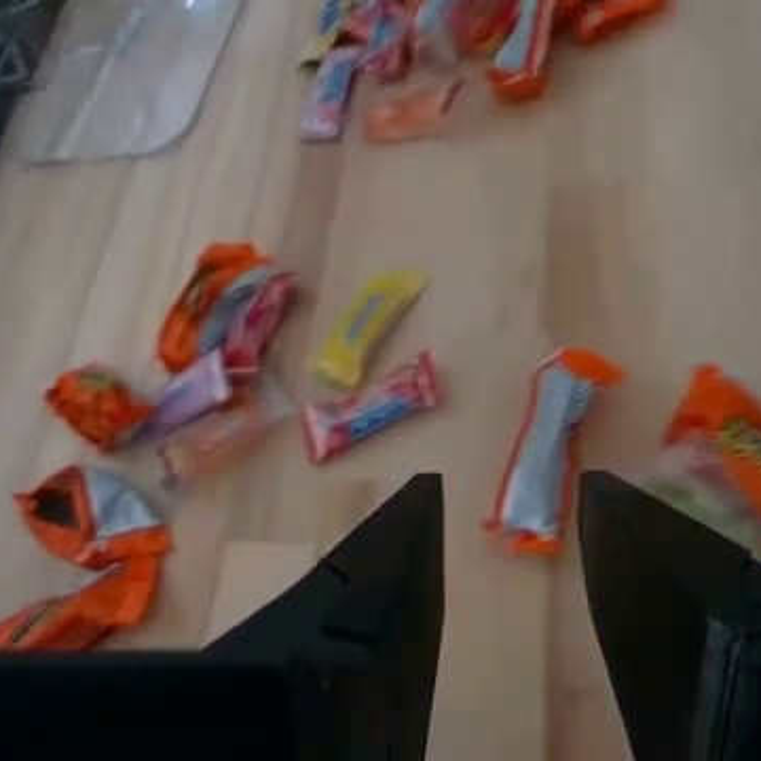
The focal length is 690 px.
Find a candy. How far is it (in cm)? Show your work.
Position in the image: (343, 421)
Edges: (307, 437), (436, 376)
Size in pixels = sqrt((436 - 307)^2 + (437 - 376)^2) = 143 px
Actual size: about 6.0 cm
Distance = focal length * actual size / size in pixels = 690 * 6.0 / 143 = 29.0 cm
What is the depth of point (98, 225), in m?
0.401
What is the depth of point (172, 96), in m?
0.431
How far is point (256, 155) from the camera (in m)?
0.385
